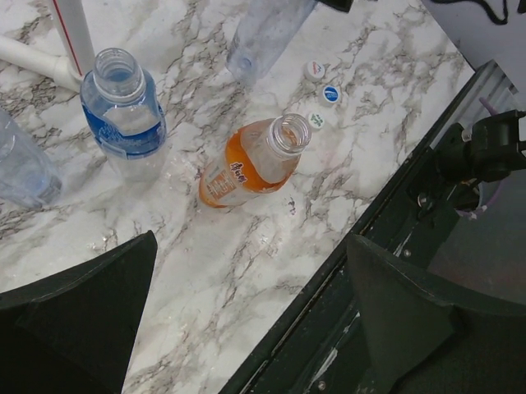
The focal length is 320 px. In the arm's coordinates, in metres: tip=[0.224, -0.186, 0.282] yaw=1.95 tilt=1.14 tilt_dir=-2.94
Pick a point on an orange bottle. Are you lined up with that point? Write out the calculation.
Orange bottle: at (260, 159)
Where the gripper would land if lowered straight down: (181, 263)
Offset right in the picture ≈ 0.031 m
Offset up in the picture ≈ 0.070 m
Picture right, in the arm's axes = (cos(yaw), sin(yaw)) = (cos(1.95), sin(1.95)) = (-0.370, 0.929)
Picture up, in the arm's axes = (-sin(yaw), cos(yaw)) = (-0.929, -0.370)
Move = offset right · picture right + offset up · picture up = 0.031 · (-0.370, 0.929) + 0.070 · (-0.929, -0.370) = (-0.076, 0.003) m
Goal = tip + move = (0.224, -0.186) + (-0.076, 0.003) = (0.148, -0.183) m
Distance to move = √((-0.076)² + 0.003²) = 0.076 m
Lined up (within 0.02 m)? 0.076 ≥ 0.02, so no
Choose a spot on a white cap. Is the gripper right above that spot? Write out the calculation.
White cap: at (313, 69)
Where the gripper would land if lowered straight down: (181, 263)
Offset right in the picture ≈ 0.181 m
Offset up in the picture ≈ 0.299 m
Picture right, in the arm's axes = (cos(yaw), sin(yaw)) = (cos(1.95), sin(1.95)) = (-0.370, 0.929)
Picture up, in the arm's axes = (-sin(yaw), cos(yaw)) = (-0.929, -0.370)
Move = offset right · picture right + offset up · picture up = 0.181 · (-0.370, 0.929) + 0.299 · (-0.929, -0.370) = (-0.345, 0.058) m
Goal = tip + move = (0.224, -0.186) + (-0.345, 0.058) = (-0.121, -0.128) m
Distance to move = √((-0.345)² + 0.058²) = 0.350 m
Lined up (within 0.02 m)? 0.350 ≥ 0.02, so no
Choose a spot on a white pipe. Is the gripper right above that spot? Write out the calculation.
White pipe: at (68, 16)
Where the gripper would land if lowered straight down: (181, 263)
Offset right in the picture ≈ -0.118 m
Offset up in the picture ≈ 0.189 m
Picture right, in the arm's axes = (cos(yaw), sin(yaw)) = (cos(1.95), sin(1.95)) = (-0.370, 0.929)
Picture up, in the arm's axes = (-sin(yaw), cos(yaw)) = (-0.929, -0.370)
Move = offset right · picture right + offset up · picture up = -0.118 · (-0.370, 0.929) + 0.189 · (-0.929, -0.370) = (-0.132, -0.180) m
Goal = tip + move = (0.224, -0.186) + (-0.132, -0.180) = (0.092, -0.366) m
Distance to move = √((-0.132)² + (-0.180)²) = 0.223 m
Lined up (within 0.02 m)? 0.223 ≥ 0.02, so no
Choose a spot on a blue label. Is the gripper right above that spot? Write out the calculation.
Blue label: at (140, 145)
Where the gripper would land if lowered straight down: (181, 263)
Offset right in the picture ≈ -0.055 m
Offset up in the picture ≈ 0.088 m
Picture right, in the arm's axes = (cos(yaw), sin(yaw)) = (cos(1.95), sin(1.95)) = (-0.370, 0.929)
Picture up, in the arm's axes = (-sin(yaw), cos(yaw)) = (-0.929, -0.370)
Move = offset right · picture right + offset up · picture up = -0.055 · (-0.370, 0.929) + 0.088 · (-0.929, -0.370) = (-0.061, -0.084) m
Goal = tip + move = (0.224, -0.186) + (-0.061, -0.084) = (0.163, -0.270) m
Distance to move = √((-0.061)² + (-0.084)²) = 0.104 m
Lined up (within 0.02 m)? 0.104 ≥ 0.02, so no
